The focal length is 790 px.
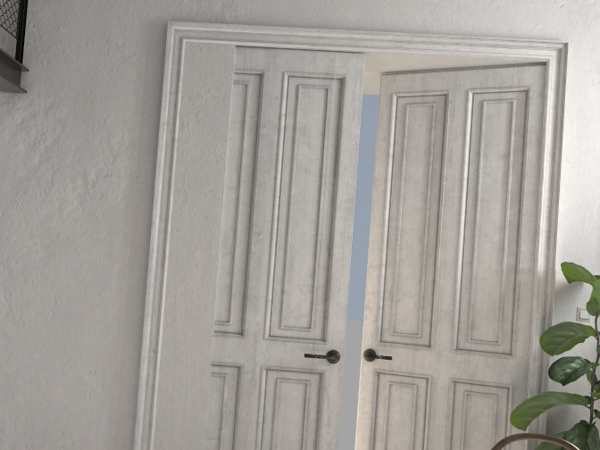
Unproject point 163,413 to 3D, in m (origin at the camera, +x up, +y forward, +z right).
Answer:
(-1.13, 4.66, -0.81)

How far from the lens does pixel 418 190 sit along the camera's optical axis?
5042mm

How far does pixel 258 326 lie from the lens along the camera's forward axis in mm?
4705

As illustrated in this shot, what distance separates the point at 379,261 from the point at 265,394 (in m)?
1.13

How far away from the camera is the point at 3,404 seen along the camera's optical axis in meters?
4.71

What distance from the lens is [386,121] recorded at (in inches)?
203

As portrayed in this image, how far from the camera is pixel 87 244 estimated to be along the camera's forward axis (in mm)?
4773

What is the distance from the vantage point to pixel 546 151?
15.4 ft

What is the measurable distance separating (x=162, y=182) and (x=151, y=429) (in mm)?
1475

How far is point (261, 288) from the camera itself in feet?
15.5

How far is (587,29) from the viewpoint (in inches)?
187

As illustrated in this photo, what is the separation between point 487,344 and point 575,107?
1487mm

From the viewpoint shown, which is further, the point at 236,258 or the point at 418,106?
the point at 418,106

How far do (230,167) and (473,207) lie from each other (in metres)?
1.50

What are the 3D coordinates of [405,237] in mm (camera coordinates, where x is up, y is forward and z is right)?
(-78, 5041, 671)

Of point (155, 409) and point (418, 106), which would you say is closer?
point (155, 409)

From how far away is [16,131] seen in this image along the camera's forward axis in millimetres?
4854

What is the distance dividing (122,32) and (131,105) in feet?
1.50

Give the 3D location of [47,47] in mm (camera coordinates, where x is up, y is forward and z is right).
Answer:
(1090, 4895, -1554)

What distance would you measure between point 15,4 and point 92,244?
61.9 inches
